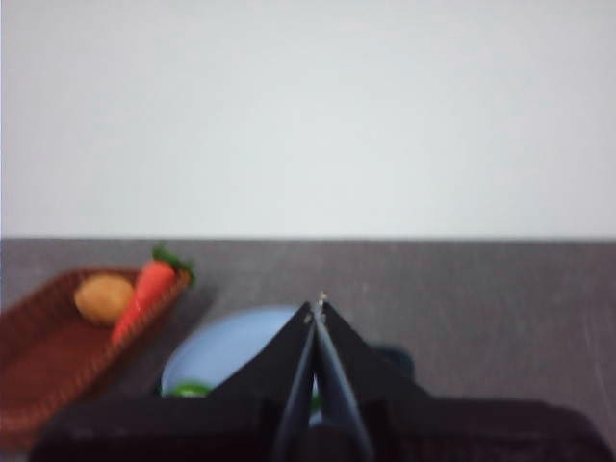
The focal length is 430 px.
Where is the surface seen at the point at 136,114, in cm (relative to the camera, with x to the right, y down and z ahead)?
(-32.9, -21.3, 80.1)

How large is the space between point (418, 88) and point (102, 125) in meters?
0.579

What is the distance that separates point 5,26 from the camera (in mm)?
777

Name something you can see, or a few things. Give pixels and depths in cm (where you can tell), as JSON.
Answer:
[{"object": "blue plate", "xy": [226, 351], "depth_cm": 50.6}, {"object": "pepper", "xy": [188, 390]}]

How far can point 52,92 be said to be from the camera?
81.1cm

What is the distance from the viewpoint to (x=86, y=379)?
39.7 cm

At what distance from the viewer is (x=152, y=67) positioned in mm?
764

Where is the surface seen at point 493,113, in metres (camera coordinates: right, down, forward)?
(0.284, -0.187, 0.698)

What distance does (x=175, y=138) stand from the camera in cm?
80.5

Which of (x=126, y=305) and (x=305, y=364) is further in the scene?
(x=126, y=305)

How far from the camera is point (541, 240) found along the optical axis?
753mm

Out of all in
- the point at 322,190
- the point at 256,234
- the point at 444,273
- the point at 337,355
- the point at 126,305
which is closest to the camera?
the point at 337,355

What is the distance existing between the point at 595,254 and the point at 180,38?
761 millimetres

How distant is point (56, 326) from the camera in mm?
573

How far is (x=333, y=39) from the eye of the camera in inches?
27.45

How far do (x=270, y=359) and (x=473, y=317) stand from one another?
0.517 meters

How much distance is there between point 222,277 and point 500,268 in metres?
0.438

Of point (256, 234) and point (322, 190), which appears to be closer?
point (322, 190)
